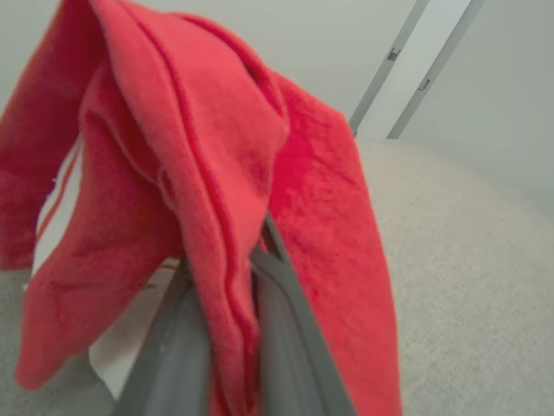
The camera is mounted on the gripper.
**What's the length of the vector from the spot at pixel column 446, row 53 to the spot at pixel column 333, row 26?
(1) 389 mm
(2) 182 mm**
1

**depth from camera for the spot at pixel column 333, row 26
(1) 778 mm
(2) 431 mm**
1

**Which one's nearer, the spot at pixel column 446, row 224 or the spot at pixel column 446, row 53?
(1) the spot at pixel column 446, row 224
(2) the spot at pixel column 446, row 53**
1

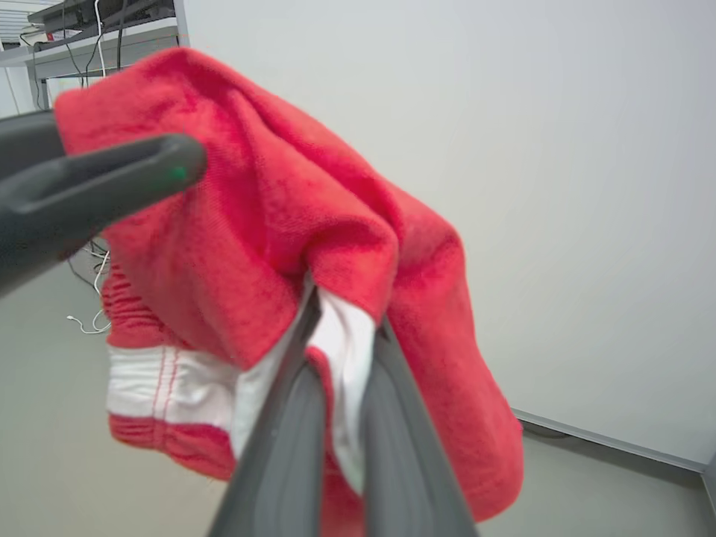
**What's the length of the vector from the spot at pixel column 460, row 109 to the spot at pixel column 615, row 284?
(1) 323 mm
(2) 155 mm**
1

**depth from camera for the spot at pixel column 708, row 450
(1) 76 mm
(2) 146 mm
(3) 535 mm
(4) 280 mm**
3

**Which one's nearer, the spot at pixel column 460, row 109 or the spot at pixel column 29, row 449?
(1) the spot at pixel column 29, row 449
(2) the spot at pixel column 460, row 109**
2

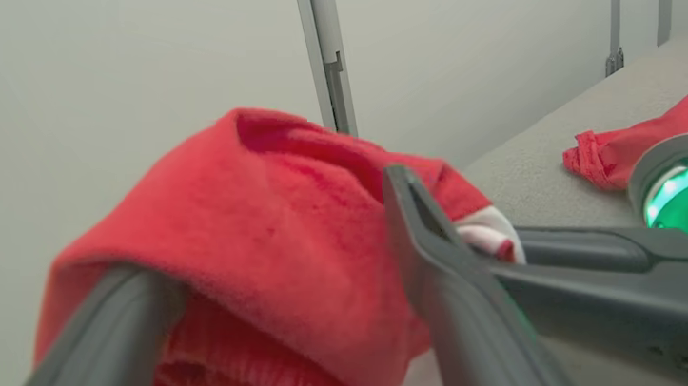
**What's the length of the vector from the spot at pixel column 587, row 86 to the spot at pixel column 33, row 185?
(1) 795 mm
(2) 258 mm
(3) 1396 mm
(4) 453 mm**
3

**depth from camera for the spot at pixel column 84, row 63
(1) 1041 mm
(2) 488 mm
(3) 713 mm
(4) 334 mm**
2

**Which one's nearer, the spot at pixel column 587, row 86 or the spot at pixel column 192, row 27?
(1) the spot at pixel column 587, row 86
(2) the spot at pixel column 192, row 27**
2

